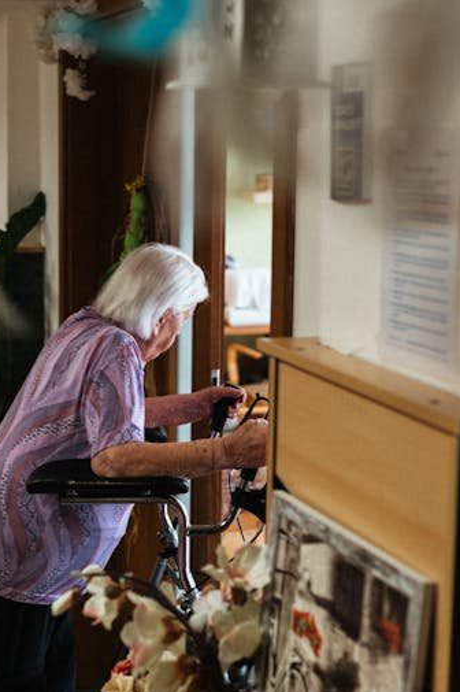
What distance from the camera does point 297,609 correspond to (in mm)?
1827

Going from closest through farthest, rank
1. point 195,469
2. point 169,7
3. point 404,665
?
point 169,7 < point 404,665 < point 195,469

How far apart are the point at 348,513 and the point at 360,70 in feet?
1.82

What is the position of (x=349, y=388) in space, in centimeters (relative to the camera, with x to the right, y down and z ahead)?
(15, 5, 176)

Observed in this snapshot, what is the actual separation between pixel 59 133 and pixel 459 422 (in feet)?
9.80

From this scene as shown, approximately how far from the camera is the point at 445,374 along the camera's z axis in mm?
1654

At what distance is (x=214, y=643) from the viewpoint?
6.23 feet

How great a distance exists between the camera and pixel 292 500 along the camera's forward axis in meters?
1.88

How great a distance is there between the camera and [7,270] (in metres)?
4.47

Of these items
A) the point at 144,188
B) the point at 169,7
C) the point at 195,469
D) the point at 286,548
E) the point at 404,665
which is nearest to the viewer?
the point at 169,7

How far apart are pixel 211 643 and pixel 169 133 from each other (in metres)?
1.17

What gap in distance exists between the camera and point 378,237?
1.82 m

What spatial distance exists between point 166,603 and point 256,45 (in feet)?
2.93

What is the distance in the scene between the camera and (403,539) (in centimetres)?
164

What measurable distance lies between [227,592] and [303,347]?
0.36 metres

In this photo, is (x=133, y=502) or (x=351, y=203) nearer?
(x=351, y=203)

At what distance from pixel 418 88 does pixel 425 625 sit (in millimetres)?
731

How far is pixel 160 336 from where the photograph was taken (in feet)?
9.05

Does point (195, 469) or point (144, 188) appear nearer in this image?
point (195, 469)

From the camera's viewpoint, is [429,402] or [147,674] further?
[147,674]

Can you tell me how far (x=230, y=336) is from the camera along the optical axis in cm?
728

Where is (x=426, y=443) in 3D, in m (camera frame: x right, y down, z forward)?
(0.22, 0.11, 1.59)

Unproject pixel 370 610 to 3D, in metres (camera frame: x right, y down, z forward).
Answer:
(0.17, 0.32, 1.67)
